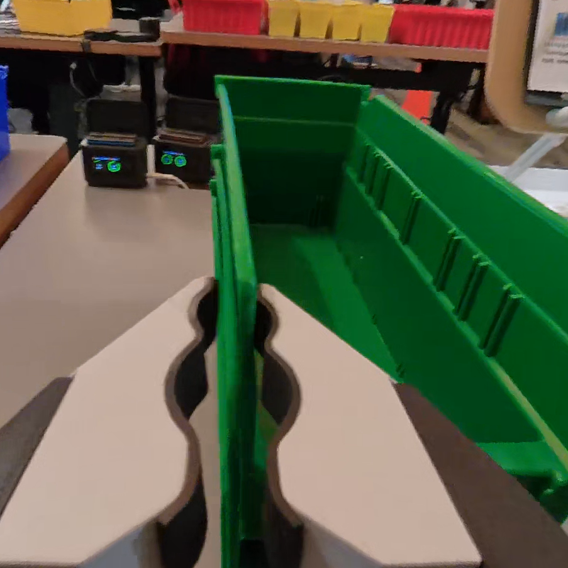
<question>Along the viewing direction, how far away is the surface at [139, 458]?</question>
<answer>about 7.4 cm</answer>
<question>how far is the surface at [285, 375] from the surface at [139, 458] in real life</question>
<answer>about 3.4 cm</answer>
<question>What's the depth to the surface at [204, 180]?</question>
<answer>about 66.4 cm</answer>
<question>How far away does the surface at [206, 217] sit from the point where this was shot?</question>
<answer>about 57.6 cm</answer>
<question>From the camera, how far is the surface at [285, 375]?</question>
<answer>about 9.9 cm</answer>
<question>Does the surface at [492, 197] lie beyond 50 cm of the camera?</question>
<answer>no</answer>
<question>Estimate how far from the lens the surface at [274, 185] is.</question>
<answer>about 38.9 cm</answer>
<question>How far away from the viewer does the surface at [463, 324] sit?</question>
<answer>about 21.8 cm</answer>
